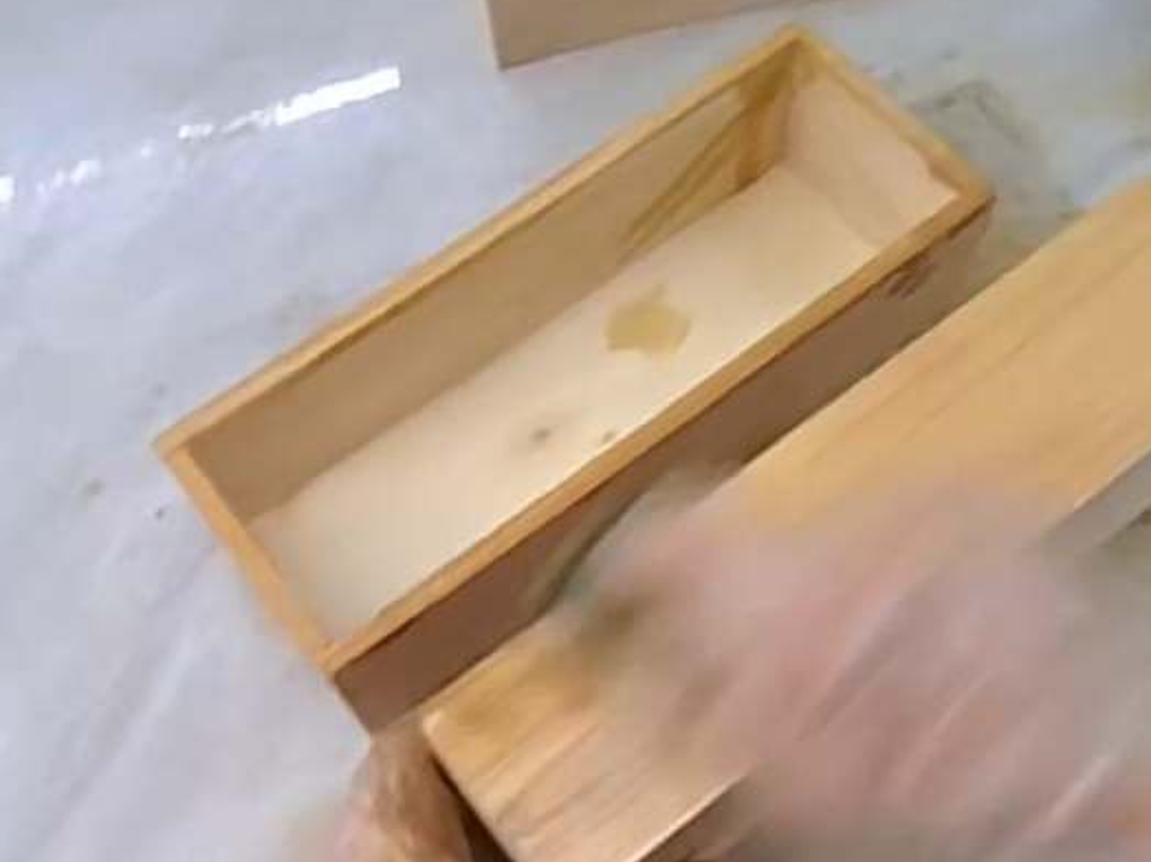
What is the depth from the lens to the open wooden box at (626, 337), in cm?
43.8
